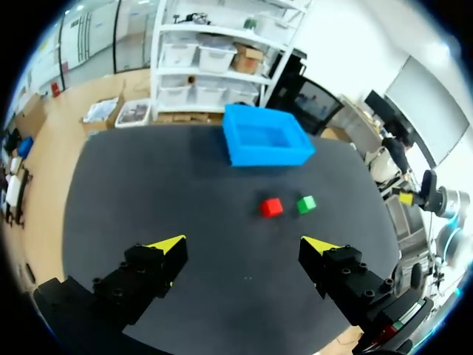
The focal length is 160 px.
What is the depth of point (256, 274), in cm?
25.1
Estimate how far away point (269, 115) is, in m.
0.445
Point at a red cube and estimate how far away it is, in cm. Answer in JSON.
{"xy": [270, 207], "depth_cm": 30.5}
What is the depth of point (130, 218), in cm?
22.4
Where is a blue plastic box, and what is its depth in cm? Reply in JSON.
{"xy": [266, 154], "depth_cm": 35.5}
